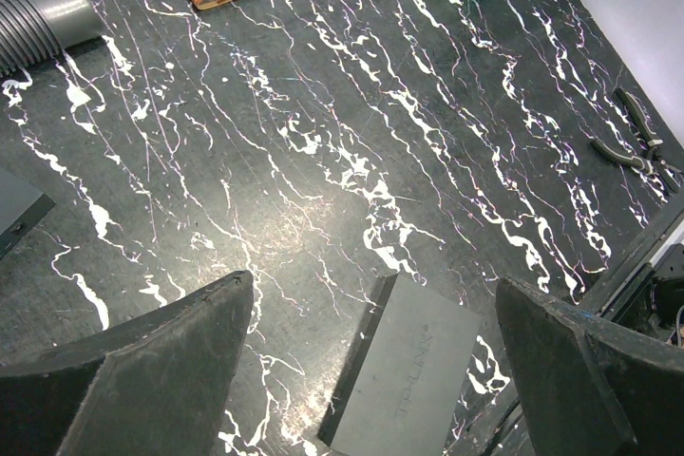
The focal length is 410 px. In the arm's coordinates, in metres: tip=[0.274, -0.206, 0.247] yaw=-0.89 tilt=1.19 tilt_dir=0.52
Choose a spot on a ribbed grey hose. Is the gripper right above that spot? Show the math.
Ribbed grey hose: pixel (32, 28)
Where the gripper would land: (276, 321)
Offset right in the image ≈ -0.203 m
Offset up in the image ≈ 0.210 m
Image right, in the arm's axes = (cos(yaw), sin(yaw)) = (cos(-0.89), sin(-0.89)) = (0.629, -0.777)
Image up, in the arm's axes = (-sin(yaw), cos(yaw)) = (0.777, 0.629)
Move = offset right × image right + offset up × image up = -0.203 × (0.629, -0.777) + 0.210 × (0.777, 0.629) = (0.035, 0.290) m
Target = tip + move = (0.274, -0.206) + (0.035, 0.290) = (0.309, 0.084) m
Length of the move = √(0.035² + 0.290²) = 0.292 m
Lined up (within 0.02 m)? 0.292 ≥ 0.02, so no
